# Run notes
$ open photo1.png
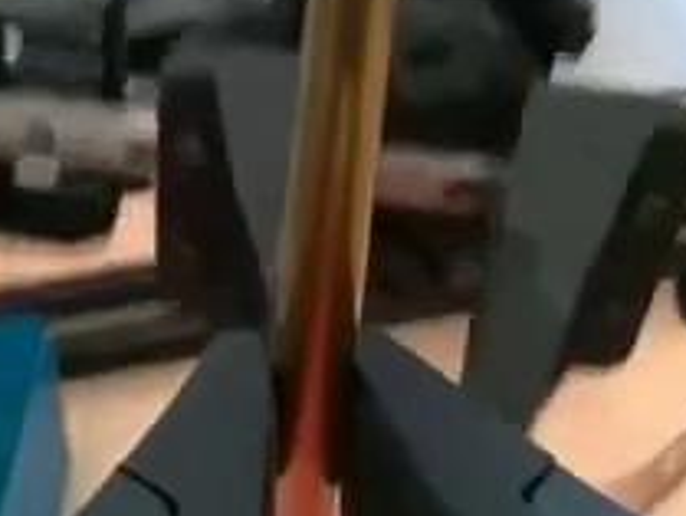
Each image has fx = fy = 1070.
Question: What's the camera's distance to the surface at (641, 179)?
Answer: about 17.0 centimeters

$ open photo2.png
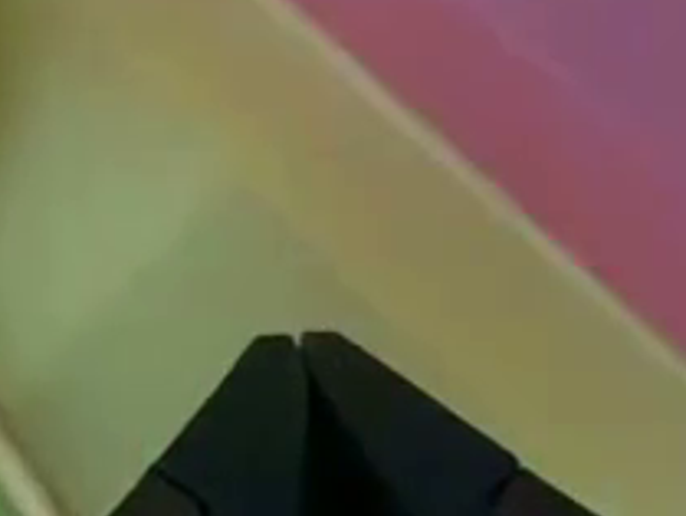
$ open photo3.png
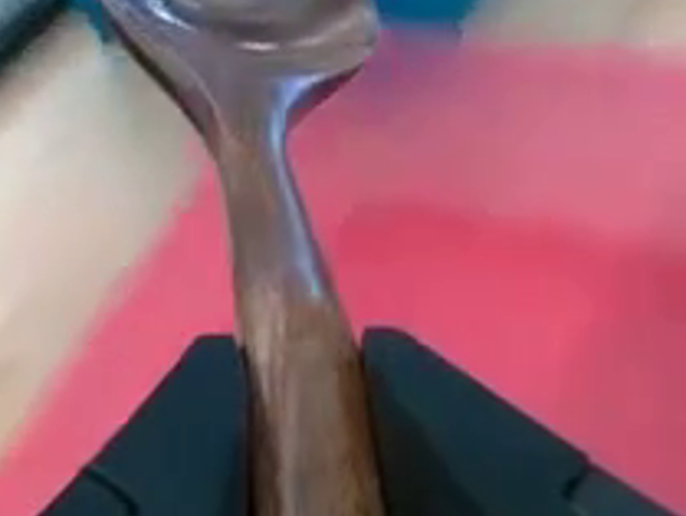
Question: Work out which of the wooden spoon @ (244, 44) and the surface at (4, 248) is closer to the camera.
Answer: the wooden spoon @ (244, 44)

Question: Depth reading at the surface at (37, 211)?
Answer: about 43.0 centimeters

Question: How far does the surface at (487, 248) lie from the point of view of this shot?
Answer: about 37.3 centimeters

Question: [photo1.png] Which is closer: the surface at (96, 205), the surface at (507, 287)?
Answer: the surface at (507, 287)

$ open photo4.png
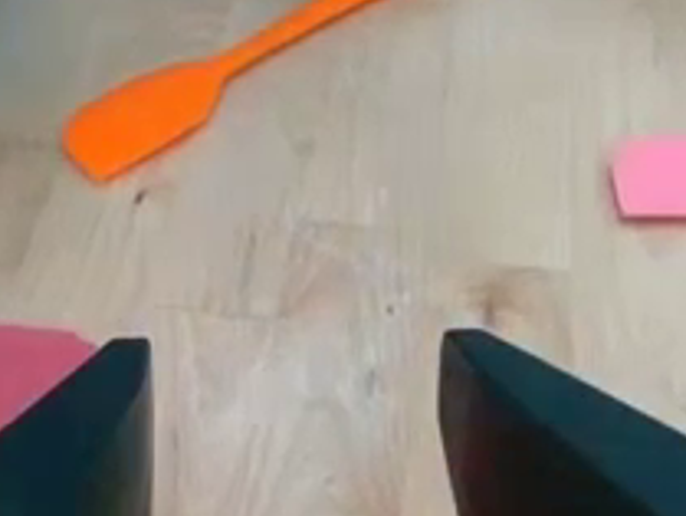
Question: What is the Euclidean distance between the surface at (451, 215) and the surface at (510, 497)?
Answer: about 29.6 centimeters

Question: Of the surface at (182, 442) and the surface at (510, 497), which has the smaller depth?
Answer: the surface at (510, 497)

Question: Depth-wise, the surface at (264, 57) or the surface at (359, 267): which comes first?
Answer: the surface at (359, 267)

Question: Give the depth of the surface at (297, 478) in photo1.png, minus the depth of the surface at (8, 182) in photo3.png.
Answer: -34.8 centimeters

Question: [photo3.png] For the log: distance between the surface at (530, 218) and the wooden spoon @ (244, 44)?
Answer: about 24.0 centimeters

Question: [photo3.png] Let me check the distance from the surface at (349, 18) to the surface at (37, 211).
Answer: about 29.5 centimeters

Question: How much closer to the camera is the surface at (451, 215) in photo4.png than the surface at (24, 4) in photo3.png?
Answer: 13.8 centimeters

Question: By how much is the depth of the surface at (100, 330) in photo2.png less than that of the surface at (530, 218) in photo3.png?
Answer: 21.0 centimeters

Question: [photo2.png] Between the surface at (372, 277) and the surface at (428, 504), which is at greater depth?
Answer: the surface at (372, 277)

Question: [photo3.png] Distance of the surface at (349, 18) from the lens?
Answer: about 16.4 centimeters

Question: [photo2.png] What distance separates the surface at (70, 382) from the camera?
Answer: about 16.7 centimeters

